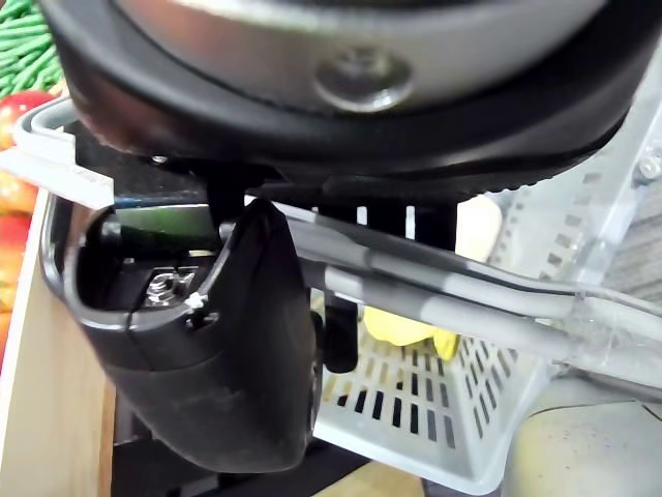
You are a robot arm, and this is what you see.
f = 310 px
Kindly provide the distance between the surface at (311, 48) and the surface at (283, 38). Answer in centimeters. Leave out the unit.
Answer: 0.4
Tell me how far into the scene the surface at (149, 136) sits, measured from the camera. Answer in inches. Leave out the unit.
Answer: 2.0
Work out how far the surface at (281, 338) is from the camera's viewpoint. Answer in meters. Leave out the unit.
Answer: 0.065
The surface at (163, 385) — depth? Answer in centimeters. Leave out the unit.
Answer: 5.1
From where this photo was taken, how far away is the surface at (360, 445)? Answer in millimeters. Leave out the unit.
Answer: 230
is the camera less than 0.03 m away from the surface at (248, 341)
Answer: no
